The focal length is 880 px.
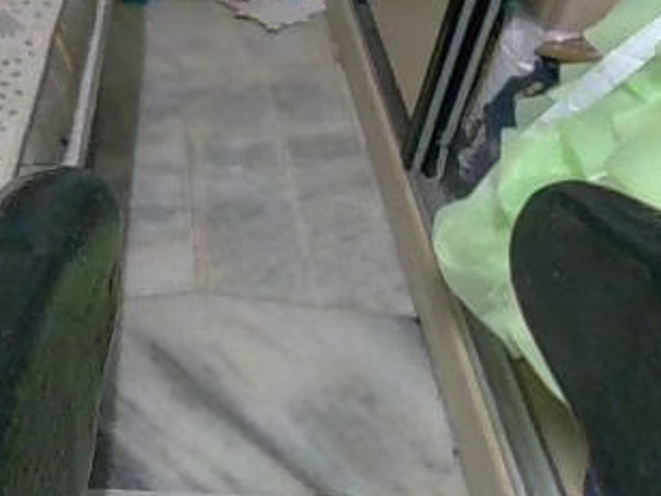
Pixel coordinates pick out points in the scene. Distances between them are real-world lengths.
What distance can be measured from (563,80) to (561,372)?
895 mm

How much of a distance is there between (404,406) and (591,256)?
3.313ft

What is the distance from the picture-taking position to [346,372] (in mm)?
1099

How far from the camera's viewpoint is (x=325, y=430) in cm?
103.6

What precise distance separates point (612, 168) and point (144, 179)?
723 mm

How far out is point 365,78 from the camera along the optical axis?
146.1 cm

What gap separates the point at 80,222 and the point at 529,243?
0.175 ft

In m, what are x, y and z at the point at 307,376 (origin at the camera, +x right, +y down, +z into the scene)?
(-0.029, 0.154, 1.082)

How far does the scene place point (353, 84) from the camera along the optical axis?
152.1cm

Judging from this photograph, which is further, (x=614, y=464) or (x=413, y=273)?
(x=413, y=273)

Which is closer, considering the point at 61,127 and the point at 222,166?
the point at 61,127

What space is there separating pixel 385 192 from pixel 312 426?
43.3 cm

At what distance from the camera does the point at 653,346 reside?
78 mm

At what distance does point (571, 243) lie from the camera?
0.10 meters

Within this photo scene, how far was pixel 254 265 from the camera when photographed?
1.19 m

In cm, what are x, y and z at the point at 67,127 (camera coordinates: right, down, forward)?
(-23.9, -10.9, 77.3)

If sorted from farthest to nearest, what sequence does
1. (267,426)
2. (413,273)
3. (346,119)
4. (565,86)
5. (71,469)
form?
(346,119)
(413,273)
(267,426)
(565,86)
(71,469)

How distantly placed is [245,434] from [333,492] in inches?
4.56

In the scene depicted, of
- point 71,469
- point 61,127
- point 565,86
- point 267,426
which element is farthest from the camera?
point 267,426

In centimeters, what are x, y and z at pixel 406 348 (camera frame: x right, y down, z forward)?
(9.5, 12.7, 114.5)

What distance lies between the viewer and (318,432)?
1032mm

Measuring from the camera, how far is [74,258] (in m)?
0.08

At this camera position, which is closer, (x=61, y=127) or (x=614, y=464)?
(x=614, y=464)
